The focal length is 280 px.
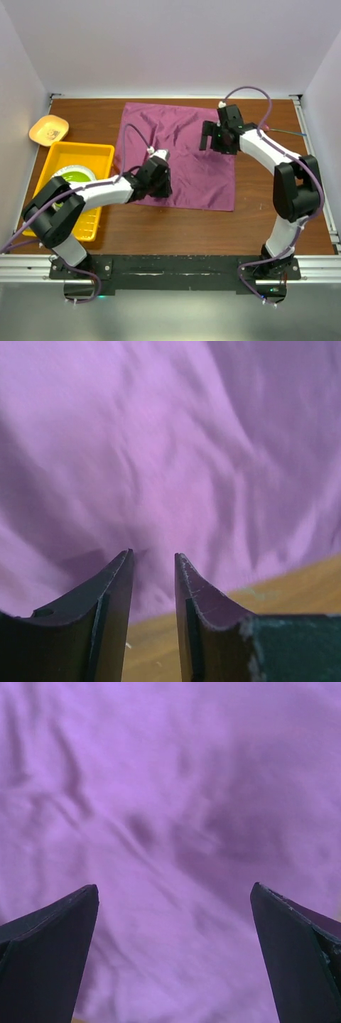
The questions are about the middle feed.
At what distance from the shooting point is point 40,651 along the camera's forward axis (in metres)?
0.047

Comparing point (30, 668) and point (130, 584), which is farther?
point (130, 584)

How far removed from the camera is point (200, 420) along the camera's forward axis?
16.9 cm

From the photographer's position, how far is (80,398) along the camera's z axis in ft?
0.471

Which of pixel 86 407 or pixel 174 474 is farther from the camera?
pixel 174 474

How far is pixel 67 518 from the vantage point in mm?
154

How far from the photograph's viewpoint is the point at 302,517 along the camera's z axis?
0.212 m

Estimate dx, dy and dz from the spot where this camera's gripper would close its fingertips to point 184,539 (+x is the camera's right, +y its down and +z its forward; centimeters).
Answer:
(1.8, -0.7, 3.3)

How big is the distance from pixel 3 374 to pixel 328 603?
0.943 ft

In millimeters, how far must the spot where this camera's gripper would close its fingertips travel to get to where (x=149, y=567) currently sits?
31

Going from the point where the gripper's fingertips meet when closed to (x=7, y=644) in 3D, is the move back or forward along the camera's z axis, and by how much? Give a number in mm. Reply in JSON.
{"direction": "back", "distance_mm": 110}

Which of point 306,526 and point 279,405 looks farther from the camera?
point 306,526

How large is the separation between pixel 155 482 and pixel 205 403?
0.056 meters

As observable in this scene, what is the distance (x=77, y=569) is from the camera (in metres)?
0.161

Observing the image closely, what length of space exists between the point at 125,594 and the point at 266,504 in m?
0.124

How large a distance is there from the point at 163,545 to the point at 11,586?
0.293 feet

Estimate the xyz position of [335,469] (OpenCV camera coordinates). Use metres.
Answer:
(0.128, -0.032, 0.214)

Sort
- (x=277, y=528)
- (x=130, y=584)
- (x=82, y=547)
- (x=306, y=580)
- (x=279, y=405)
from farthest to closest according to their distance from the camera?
(x=306, y=580) → (x=277, y=528) → (x=279, y=405) → (x=82, y=547) → (x=130, y=584)

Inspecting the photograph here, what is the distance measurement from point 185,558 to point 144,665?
10.4cm

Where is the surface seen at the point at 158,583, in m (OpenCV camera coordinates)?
(-0.008, 0.047, 0.181)

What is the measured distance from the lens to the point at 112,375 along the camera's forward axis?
14.7cm

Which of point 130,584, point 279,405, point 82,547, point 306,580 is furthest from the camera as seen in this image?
point 306,580

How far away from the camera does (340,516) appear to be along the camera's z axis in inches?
8.92

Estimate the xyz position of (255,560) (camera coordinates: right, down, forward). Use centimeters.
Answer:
(6.3, 3.6, 20.5)

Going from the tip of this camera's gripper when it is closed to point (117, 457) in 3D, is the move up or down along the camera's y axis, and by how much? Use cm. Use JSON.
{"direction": "up", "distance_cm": 5.6}

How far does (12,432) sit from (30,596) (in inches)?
3.52

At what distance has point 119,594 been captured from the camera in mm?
104
